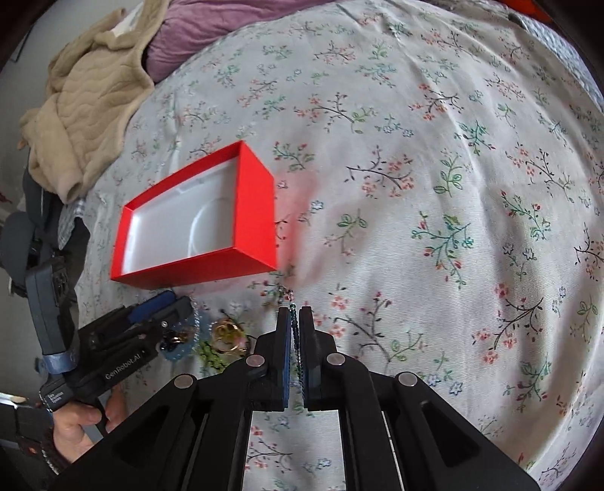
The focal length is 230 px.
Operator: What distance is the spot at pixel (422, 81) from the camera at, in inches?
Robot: 6.3 inches from the camera.
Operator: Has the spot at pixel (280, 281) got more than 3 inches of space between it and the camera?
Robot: yes
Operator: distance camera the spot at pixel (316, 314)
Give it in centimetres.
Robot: That's 15.4 centimetres.
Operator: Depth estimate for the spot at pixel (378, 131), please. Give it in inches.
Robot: About 6.8 inches from the camera.
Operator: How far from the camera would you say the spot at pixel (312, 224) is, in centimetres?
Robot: The depth is 17.7 centimetres.
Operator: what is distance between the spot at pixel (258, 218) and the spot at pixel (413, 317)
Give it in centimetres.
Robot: My estimate is 12.7 centimetres.
